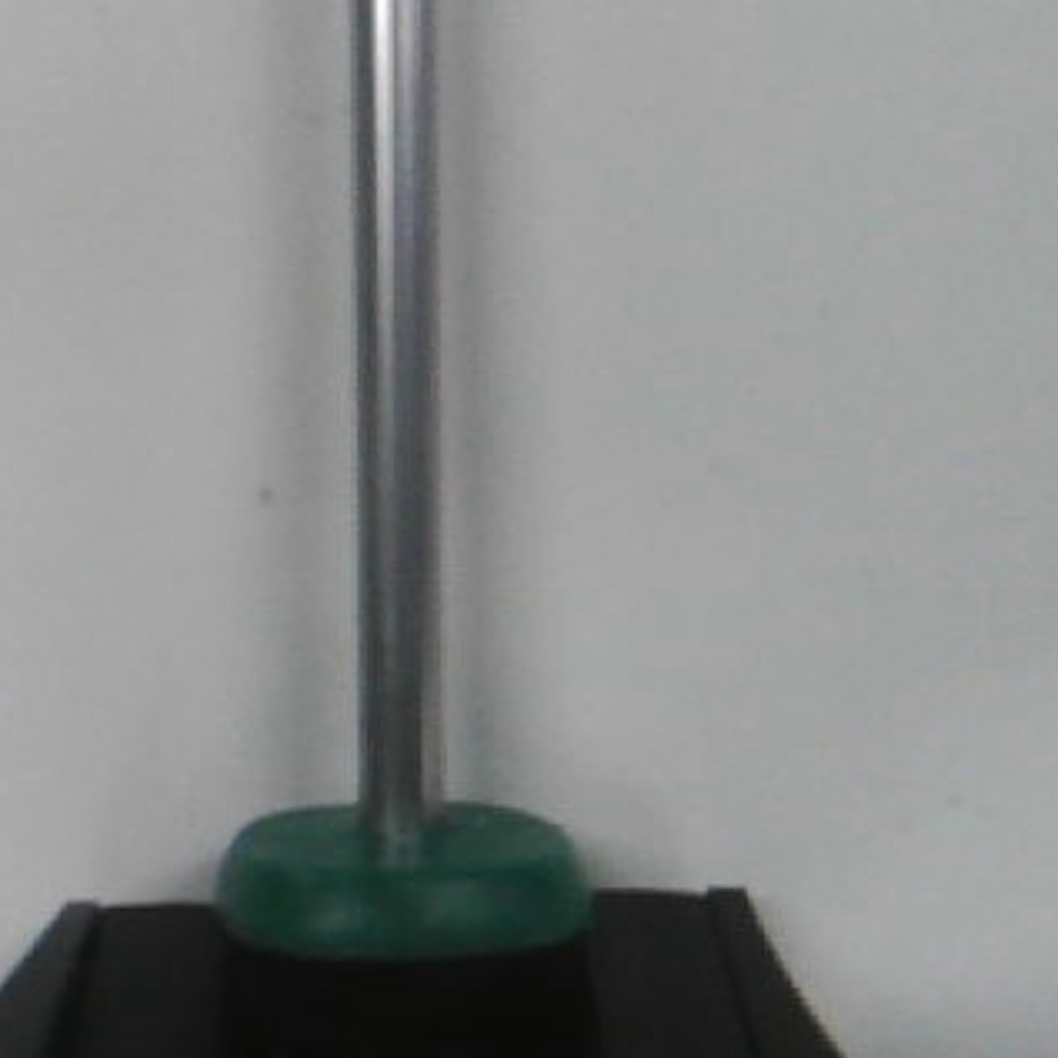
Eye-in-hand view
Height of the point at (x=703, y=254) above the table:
0.0 inches
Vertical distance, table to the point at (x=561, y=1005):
0.8 inches
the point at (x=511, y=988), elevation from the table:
0.8 inches
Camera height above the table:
4.9 inches
